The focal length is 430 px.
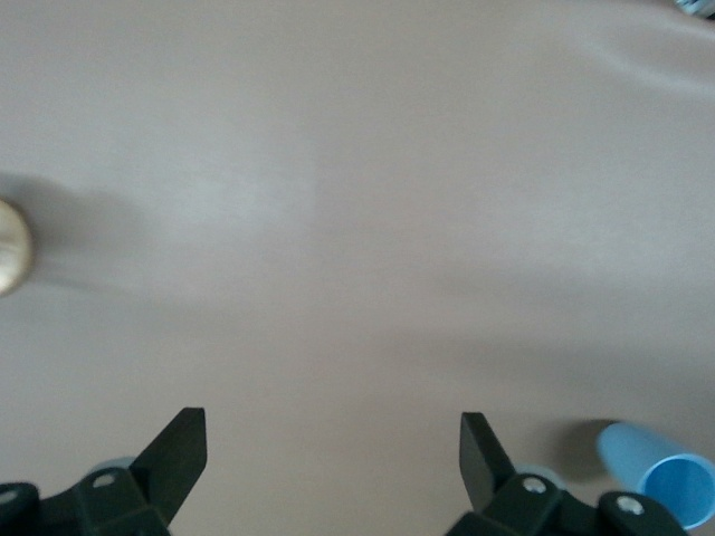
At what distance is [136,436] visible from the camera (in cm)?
55.2

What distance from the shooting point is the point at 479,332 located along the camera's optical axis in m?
0.523

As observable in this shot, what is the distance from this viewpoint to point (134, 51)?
1.663 ft

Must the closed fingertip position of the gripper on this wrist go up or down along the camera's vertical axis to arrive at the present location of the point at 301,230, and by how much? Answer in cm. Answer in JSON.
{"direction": "up", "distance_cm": 11.3}

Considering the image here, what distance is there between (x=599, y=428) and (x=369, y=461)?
287 millimetres

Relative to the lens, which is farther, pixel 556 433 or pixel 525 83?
pixel 556 433

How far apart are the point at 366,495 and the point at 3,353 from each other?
1.634 feet

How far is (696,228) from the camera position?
1.645ft

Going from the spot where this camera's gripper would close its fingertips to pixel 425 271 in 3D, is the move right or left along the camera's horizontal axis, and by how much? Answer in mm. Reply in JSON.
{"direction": "right", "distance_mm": 87}

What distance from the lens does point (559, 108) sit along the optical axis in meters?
0.495

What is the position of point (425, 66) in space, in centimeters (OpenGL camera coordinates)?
(7.4, 23.8, -49.6)

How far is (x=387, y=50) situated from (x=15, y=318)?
1.860 feet

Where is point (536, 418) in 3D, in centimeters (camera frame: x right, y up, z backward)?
(21.6, -17.9, -53.0)

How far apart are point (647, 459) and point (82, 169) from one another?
2.362ft

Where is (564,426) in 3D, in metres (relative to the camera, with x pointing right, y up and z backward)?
(0.251, -0.189, -0.530)

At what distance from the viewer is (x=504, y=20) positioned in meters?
0.488

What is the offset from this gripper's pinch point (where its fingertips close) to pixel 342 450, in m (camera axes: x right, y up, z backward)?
(-0.013, -0.162, -0.379)

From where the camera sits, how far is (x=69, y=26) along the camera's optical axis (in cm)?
50.7

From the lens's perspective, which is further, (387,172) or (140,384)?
(140,384)

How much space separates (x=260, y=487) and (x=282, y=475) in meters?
0.033

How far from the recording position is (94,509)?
9.7 cm

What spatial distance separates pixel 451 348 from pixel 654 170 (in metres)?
0.313

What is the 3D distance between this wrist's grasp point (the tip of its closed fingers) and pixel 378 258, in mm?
365

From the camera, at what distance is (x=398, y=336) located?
527 mm

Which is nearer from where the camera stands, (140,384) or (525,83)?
(525,83)
